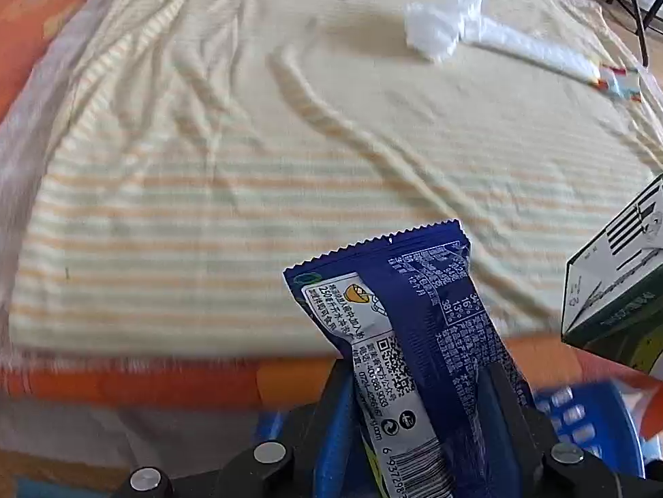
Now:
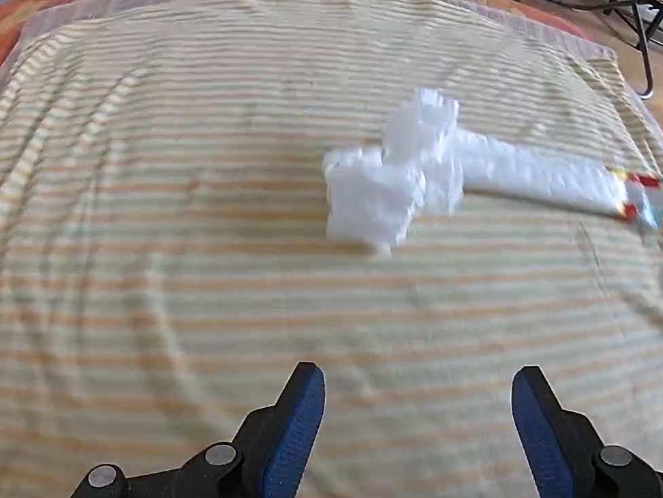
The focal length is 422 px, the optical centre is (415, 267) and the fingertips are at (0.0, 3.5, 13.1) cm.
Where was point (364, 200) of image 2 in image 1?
[429, 24]
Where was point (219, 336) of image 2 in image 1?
[337, 86]
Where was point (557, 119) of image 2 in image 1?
[549, 30]
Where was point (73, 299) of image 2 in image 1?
[226, 64]
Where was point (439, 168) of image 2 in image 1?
[472, 22]
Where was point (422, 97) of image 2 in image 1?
out of view
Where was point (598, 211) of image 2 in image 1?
[579, 78]
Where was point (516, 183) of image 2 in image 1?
[520, 48]
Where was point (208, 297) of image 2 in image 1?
[328, 69]
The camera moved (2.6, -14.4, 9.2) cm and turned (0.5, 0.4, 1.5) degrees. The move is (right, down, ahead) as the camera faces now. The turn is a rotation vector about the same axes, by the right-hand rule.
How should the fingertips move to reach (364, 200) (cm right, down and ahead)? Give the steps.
In image 1: (429, 24)
Lens distortion: too large to triangulate
Depth ~ 18.0 cm
Right of the camera = (x - centre x) * depth / focal length = (364 - 415) * 18.0 / 422 = -2.2 cm
Down from the camera = (y - centre y) * depth / focal length = (200 - 267) * 18.0 / 422 = -2.9 cm
Offset = (right, down, depth) - fingertips = (-2.2, -2.9, 18.0) - (0.0, 3.5, 13.1) = (-2.2, -6.4, 4.9) cm
Would closing now pinch that exact spot? no
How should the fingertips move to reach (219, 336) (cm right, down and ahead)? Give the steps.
In image 1: (337, 86)
Lens distortion: too large to triangulate
Depth ~ 16.0 cm
Right of the camera ~ -8.1 cm
Down from the camera ~ 2.9 cm
Offset = (right, down, depth) - fingertips = (-8.1, 2.9, 16.0) - (0.0, 3.5, 13.1) = (-8.1, -0.6, 2.9) cm
Would closing now pinch that exact spot? no
